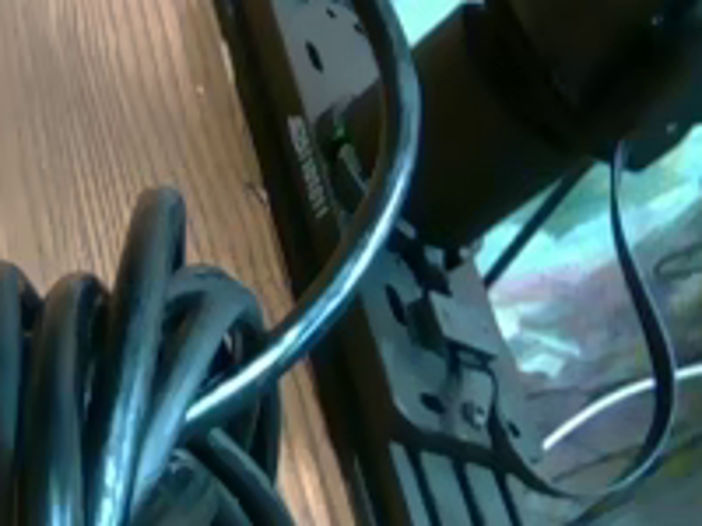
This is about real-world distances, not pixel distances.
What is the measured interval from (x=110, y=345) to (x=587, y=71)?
0.799 ft

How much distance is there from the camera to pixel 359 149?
1.283ft

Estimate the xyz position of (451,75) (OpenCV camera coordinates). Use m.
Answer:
(0.027, -0.055, 0.360)

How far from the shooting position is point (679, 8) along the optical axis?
308 mm

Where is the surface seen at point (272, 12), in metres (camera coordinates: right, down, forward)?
(-0.031, -0.092, 0.433)

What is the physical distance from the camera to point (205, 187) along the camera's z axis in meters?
0.382

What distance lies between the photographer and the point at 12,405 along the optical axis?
9.1cm

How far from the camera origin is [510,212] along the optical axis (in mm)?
371

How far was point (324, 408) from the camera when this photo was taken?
13.90 inches

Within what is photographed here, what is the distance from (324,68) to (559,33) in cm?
12.5

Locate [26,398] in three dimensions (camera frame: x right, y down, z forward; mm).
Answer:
(-26, 11, 90)

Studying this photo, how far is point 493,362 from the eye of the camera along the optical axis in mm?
382

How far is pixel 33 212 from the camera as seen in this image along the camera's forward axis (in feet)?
1.022

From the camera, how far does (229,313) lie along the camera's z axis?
0.107 metres

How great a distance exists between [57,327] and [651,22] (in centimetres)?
24.3
